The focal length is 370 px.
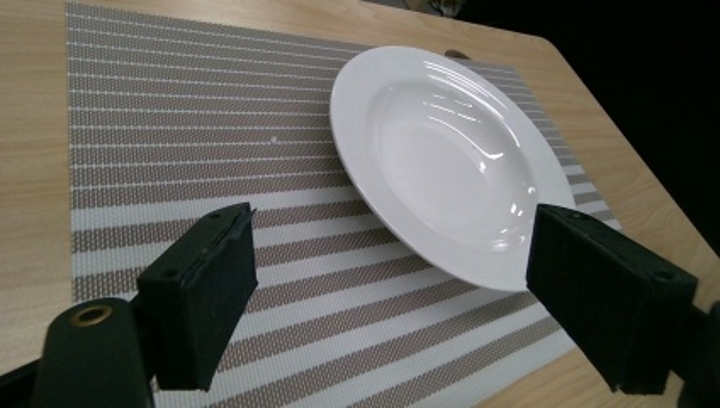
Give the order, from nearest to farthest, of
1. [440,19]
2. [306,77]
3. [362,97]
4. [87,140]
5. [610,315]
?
[610,315]
[87,140]
[362,97]
[306,77]
[440,19]

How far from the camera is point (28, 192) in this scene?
0.554 feet

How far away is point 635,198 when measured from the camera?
42.4 centimetres

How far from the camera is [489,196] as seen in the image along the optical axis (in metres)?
0.304

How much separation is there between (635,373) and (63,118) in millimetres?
254

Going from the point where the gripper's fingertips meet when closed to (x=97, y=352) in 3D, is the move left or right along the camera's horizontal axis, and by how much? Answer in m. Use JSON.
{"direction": "left", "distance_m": 0.047}

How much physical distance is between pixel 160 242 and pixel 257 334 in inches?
2.61

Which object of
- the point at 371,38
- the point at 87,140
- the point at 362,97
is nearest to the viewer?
the point at 87,140

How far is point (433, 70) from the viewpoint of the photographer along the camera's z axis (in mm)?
310

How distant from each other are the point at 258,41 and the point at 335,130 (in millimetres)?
124

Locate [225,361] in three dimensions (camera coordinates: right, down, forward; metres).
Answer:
(-0.063, 0.073, 0.170)

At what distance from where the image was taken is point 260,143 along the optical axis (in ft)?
0.782

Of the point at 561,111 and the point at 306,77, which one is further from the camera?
the point at 561,111

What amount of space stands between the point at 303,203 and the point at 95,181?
108mm

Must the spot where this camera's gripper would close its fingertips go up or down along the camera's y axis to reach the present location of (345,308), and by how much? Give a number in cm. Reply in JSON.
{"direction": "down", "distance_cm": 5.1}

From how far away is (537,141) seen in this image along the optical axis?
32.1 centimetres

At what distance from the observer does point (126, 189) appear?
188mm

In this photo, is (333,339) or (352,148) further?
(352,148)

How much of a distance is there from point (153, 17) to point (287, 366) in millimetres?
246

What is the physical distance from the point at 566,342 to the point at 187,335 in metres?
0.281

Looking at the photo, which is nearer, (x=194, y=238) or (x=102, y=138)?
(x=194, y=238)

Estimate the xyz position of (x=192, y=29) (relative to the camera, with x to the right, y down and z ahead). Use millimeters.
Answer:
(-121, -126, 264)

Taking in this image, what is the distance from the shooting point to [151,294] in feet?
0.202

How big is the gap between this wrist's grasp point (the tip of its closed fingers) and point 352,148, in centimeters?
11.7

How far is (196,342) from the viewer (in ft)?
0.214

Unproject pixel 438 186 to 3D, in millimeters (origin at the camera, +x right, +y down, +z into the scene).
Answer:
(61, -14, 285)

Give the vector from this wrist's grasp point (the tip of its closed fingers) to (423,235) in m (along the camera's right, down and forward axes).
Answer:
(0.027, 0.011, 0.100)
